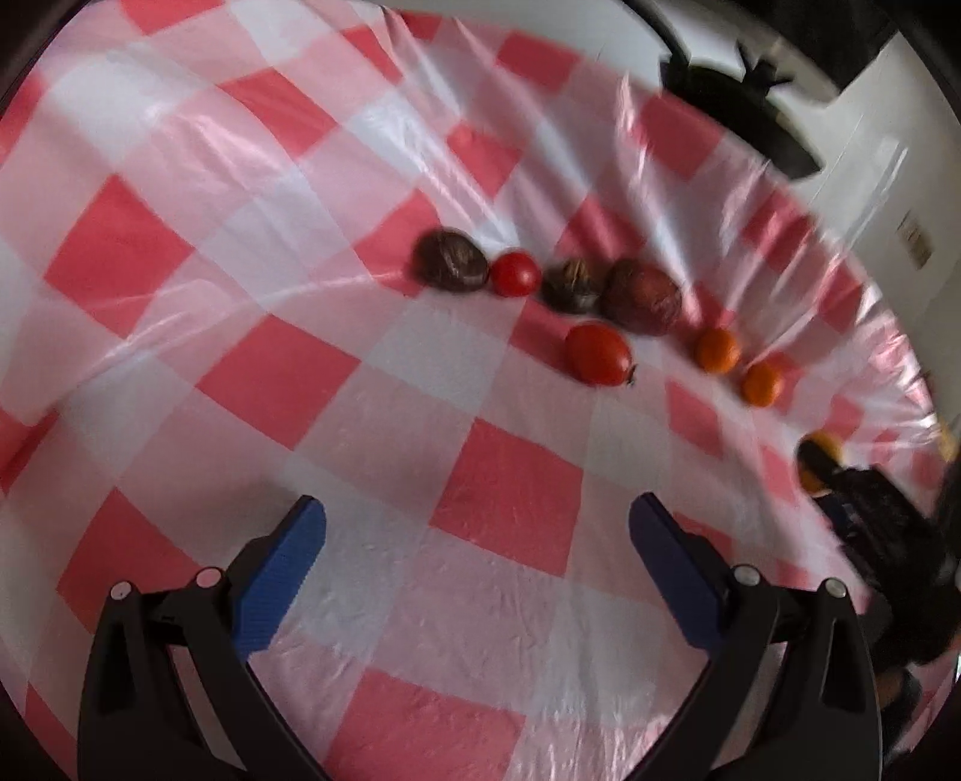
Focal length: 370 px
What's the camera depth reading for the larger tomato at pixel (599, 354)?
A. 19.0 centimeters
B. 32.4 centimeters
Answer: A
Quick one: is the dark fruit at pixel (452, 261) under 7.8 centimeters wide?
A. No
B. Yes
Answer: B
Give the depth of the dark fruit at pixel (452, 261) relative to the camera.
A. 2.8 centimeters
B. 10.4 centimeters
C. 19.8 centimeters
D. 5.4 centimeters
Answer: C
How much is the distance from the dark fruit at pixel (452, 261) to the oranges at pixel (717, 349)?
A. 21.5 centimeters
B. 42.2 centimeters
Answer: A
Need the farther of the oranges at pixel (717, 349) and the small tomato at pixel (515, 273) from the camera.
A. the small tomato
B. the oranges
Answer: B
